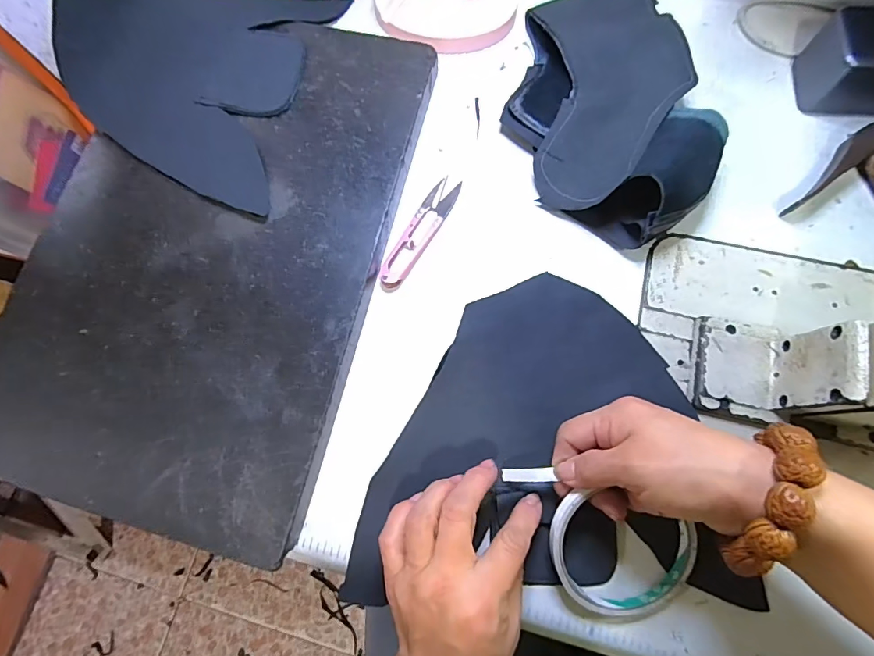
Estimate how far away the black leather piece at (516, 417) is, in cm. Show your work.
Edges: (341, 590), (766, 590)
Physical size ≈ 28.8 cm
Apparent size = 766 - 341 = 425 px
Focal length ≈ 440 px
Distance = focal length · physical size / apparent size = 440 · 28.8 / 425 = 29.8 cm
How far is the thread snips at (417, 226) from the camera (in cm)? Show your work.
Edges: (459, 181), (387, 290)
Physical size ≈ 10.0 cm
Apparent size = √((459 - 387)² + (290 - 181)²) = 131 px
Distance = focal length · physical size / apparent size = 440 · 10.0 / 131 = 33.6 cm
